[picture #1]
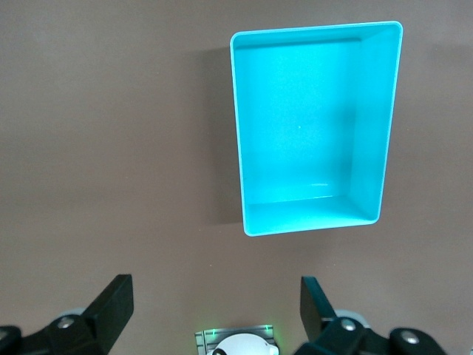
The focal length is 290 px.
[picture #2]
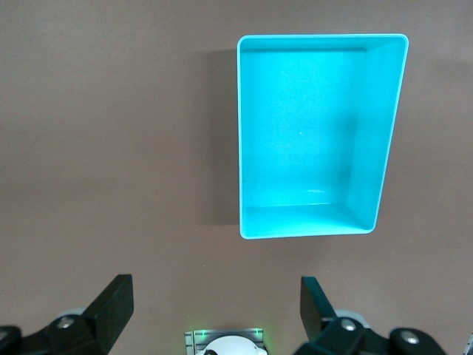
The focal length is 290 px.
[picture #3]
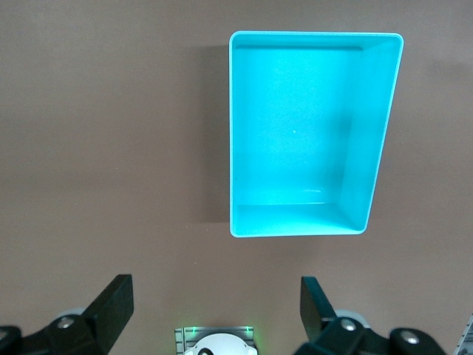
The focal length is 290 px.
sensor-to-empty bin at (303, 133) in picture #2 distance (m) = 0.541
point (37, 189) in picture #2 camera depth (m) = 0.548
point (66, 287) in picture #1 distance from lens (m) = 0.629
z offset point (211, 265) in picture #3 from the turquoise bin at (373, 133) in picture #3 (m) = 0.171
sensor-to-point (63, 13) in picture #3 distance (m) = 0.444
